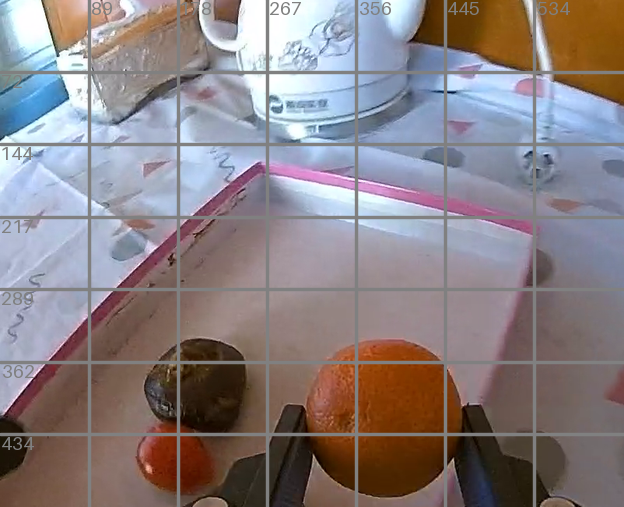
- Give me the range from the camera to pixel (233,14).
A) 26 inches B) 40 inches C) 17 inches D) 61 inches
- A
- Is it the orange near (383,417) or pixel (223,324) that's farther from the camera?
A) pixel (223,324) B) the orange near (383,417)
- A
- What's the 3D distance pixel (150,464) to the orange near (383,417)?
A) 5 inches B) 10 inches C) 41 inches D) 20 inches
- A
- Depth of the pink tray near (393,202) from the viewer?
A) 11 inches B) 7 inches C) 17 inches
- A
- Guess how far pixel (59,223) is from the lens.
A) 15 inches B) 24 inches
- A
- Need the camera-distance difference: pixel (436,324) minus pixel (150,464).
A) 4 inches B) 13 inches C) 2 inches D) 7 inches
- C
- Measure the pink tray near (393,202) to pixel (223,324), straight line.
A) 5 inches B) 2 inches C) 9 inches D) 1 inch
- A
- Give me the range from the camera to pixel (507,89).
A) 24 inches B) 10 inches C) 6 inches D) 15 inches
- D
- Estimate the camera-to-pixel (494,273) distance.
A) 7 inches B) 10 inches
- B
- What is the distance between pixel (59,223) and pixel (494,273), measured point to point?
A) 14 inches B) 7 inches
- A
